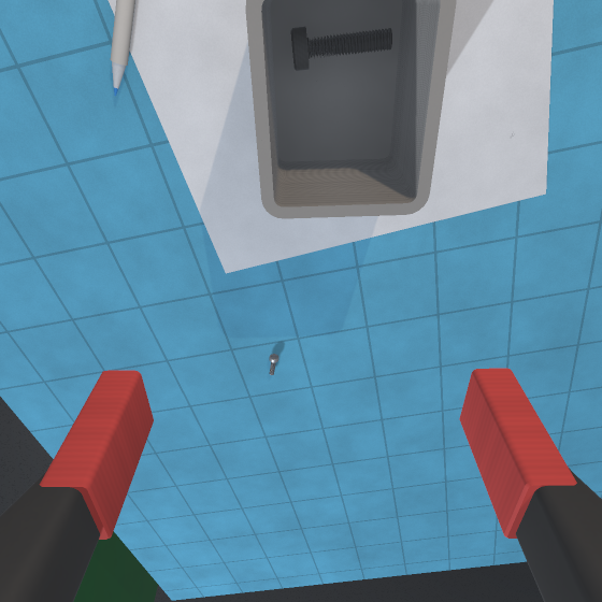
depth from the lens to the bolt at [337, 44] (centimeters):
22.0
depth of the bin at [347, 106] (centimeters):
24.8
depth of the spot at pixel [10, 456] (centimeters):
151.4
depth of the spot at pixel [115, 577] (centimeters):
116.2
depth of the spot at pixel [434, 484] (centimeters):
45.4
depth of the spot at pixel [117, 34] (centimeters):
22.3
